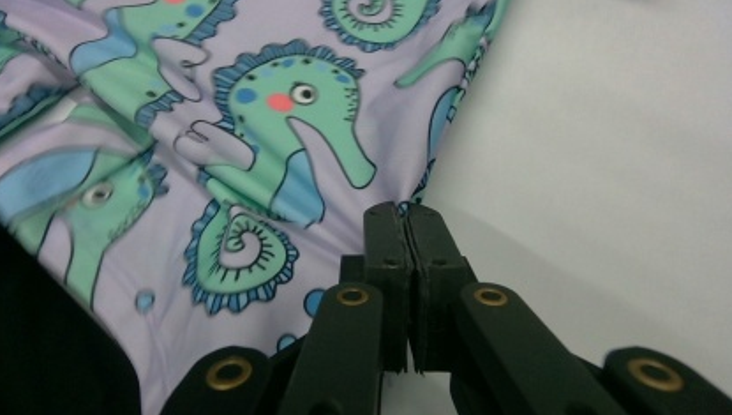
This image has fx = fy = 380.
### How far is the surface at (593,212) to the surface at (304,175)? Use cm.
Around 9.6 centimeters.

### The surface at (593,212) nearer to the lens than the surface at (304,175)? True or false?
True

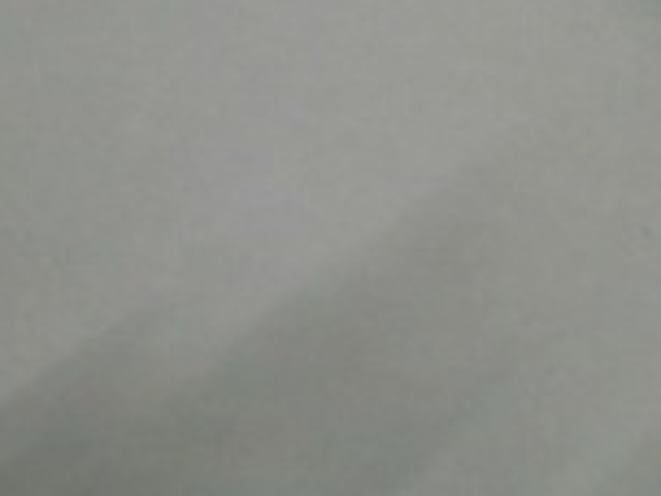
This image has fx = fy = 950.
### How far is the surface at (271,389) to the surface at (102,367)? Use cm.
Around 2.3 centimeters.

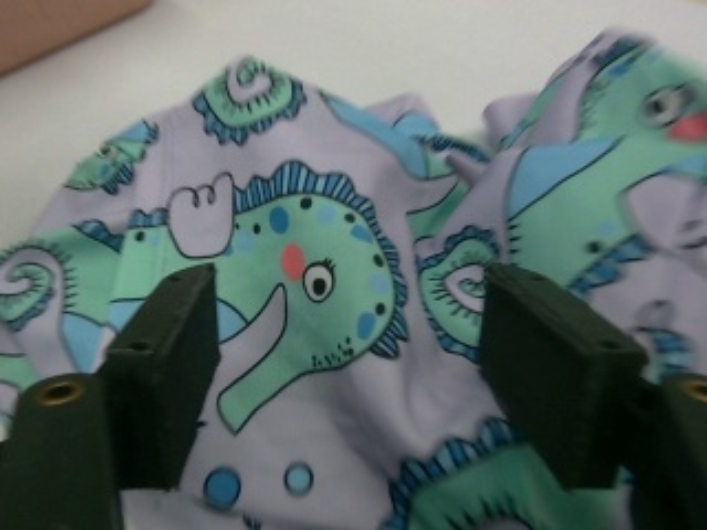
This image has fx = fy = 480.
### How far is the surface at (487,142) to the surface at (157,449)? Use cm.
Around 19.3 centimeters.

